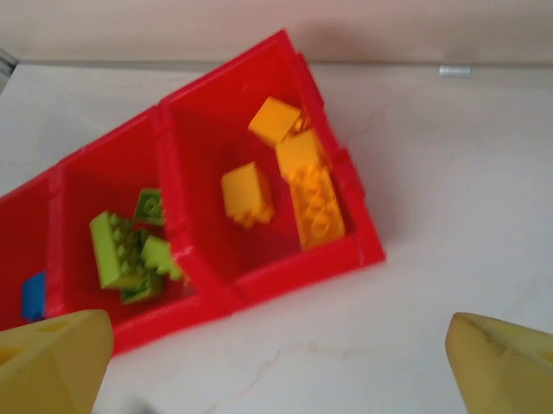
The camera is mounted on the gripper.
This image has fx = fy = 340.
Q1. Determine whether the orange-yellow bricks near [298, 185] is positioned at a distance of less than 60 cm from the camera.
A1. Yes

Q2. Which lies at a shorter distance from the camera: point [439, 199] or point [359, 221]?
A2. Point [359, 221]

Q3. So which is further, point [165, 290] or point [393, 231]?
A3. Point [165, 290]

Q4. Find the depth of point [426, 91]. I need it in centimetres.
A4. Approximately 28.5 cm

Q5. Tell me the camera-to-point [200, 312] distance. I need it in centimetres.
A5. Approximately 25.1 cm

